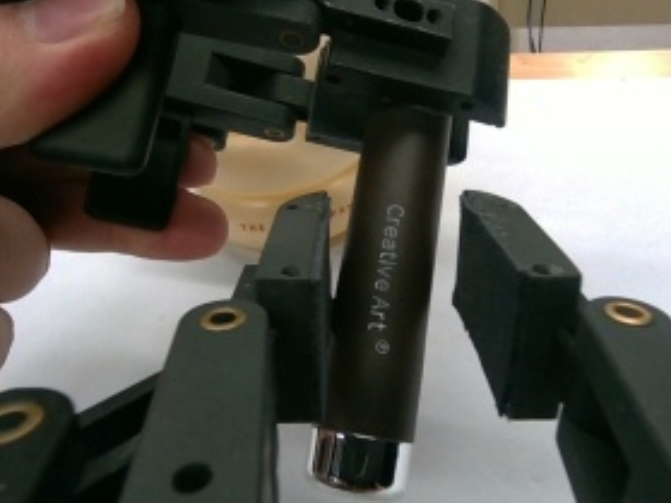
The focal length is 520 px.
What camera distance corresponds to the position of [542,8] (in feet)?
4.215

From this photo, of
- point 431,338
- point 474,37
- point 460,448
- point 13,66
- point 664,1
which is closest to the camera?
point 13,66

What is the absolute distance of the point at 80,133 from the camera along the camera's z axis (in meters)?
0.076

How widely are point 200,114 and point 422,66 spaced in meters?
0.053

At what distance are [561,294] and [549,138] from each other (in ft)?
0.799

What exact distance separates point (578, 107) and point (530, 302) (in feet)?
0.930

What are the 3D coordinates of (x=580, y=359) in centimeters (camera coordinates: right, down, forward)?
(3.7, 1.6, 7.7)

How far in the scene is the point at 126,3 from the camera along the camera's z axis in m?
0.073

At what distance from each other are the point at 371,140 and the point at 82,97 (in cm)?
4.8

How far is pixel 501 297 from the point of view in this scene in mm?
89

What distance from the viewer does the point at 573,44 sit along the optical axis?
1324 millimetres

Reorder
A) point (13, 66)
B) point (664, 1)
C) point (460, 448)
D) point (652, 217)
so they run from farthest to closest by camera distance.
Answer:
point (664, 1) > point (652, 217) > point (460, 448) > point (13, 66)

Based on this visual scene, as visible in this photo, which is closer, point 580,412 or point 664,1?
point 580,412

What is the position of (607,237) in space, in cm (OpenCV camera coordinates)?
(12.1, -0.6, 22.6)

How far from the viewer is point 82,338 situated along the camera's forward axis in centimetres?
23.6

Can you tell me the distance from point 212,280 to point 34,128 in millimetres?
182

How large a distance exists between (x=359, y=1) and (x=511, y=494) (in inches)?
5.46

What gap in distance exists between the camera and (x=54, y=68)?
6.9cm

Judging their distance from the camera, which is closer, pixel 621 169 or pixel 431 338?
pixel 431 338

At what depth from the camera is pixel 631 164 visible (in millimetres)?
264

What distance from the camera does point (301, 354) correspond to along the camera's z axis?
8.2 centimetres

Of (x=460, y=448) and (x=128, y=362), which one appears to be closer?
(x=460, y=448)

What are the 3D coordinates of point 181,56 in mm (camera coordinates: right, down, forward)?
(-33, -42, 114)
